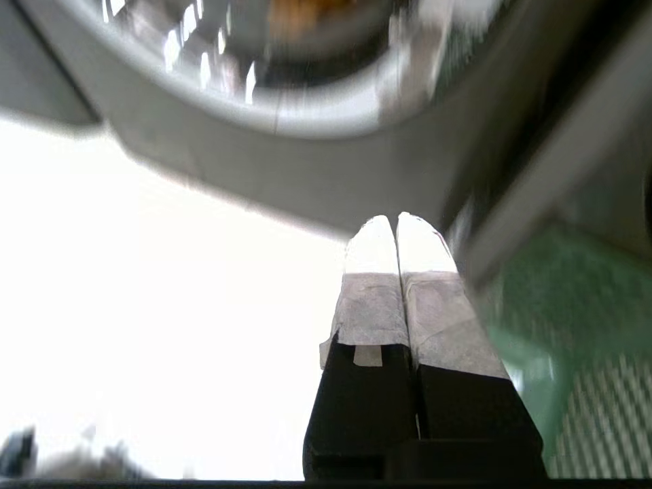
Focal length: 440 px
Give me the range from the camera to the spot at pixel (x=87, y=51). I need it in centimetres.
The camera sees the spot at pixel (x=87, y=51) at a depth of 57.7 centimetres.
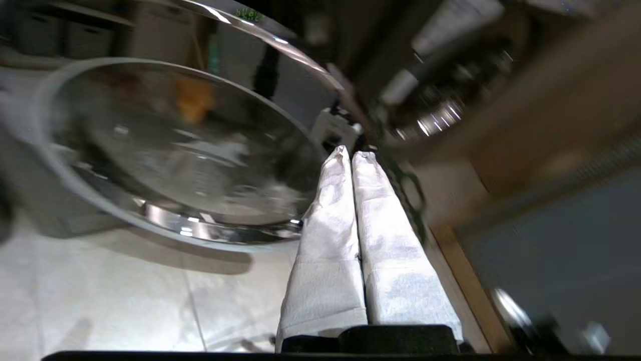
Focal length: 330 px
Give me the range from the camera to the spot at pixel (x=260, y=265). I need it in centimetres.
The camera sees the spot at pixel (x=260, y=265) at a depth of 108.8 centimetres.
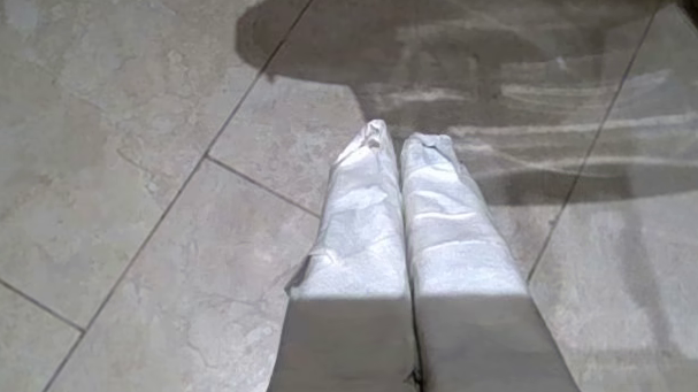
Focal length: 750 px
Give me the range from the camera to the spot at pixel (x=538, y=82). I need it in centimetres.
The camera sees the spot at pixel (x=538, y=82) at a depth of 78.6 centimetres.
